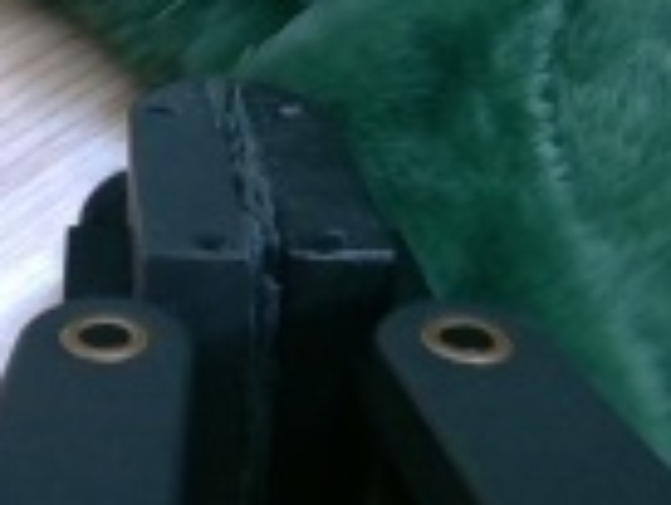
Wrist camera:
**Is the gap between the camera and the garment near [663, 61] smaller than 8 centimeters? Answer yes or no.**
no

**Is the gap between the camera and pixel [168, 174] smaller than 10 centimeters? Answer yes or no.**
yes

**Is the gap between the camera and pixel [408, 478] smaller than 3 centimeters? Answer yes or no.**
no

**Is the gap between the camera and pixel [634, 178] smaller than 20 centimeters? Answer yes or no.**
yes

